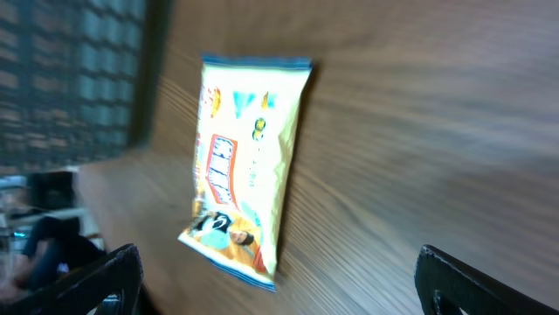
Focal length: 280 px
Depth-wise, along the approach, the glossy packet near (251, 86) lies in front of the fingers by 179 mm.
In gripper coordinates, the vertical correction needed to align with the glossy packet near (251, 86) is 24 mm up.
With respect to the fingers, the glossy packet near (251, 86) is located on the left.
